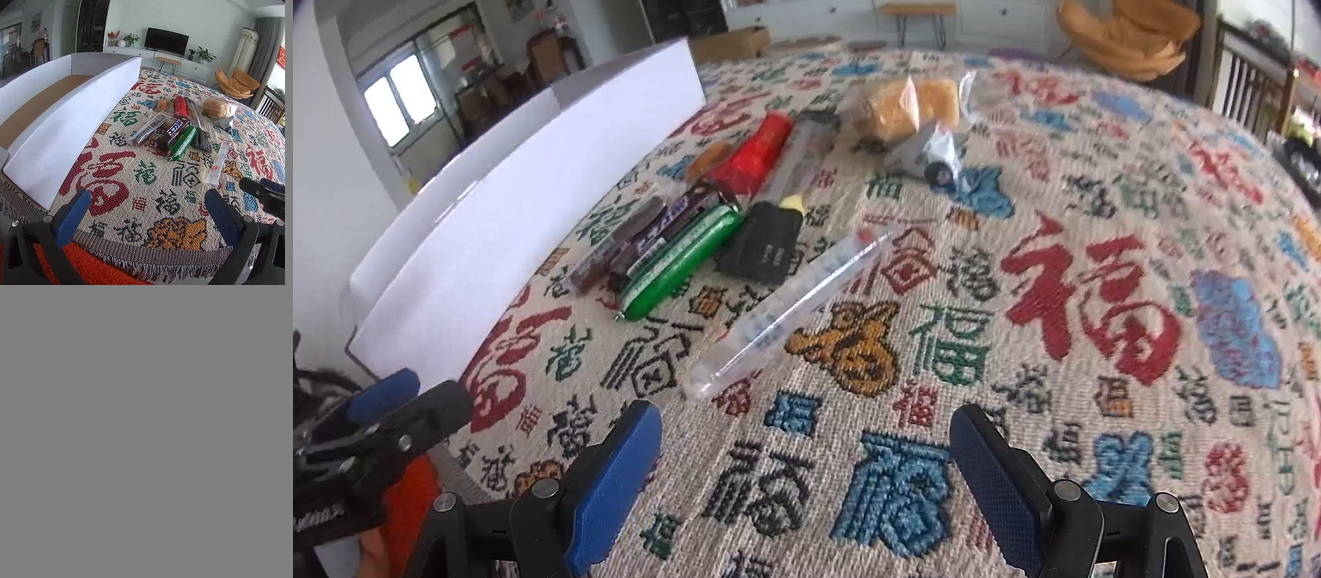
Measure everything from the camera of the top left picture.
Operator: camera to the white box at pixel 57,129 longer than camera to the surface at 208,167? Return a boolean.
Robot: False
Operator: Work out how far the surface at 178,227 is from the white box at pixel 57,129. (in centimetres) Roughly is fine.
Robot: ~20 centimetres
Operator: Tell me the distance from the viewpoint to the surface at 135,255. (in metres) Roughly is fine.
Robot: The camera is 0.11 metres from the surface at 135,255.
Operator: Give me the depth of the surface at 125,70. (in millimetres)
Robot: 304 millimetres or so.
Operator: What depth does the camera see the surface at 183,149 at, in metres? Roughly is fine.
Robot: Around 0.23 metres.
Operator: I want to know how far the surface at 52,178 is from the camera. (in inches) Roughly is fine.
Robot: About 6 inches from the camera.
